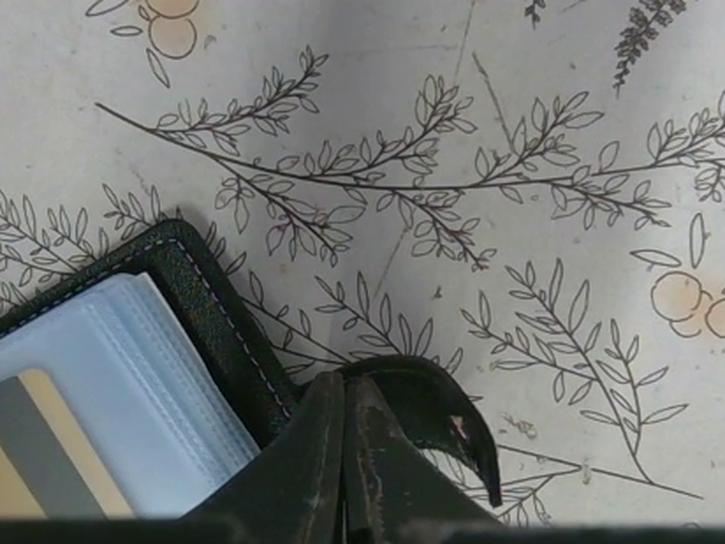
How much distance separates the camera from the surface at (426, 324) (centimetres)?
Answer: 14.7 centimetres.
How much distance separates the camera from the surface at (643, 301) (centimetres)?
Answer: 14.0 centimetres.
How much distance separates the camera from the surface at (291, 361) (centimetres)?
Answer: 15.2 centimetres.
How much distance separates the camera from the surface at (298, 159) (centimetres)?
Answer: 14.0 centimetres.
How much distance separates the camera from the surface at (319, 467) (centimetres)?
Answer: 9.5 centimetres.
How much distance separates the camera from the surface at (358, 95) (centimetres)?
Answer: 13.5 centimetres.
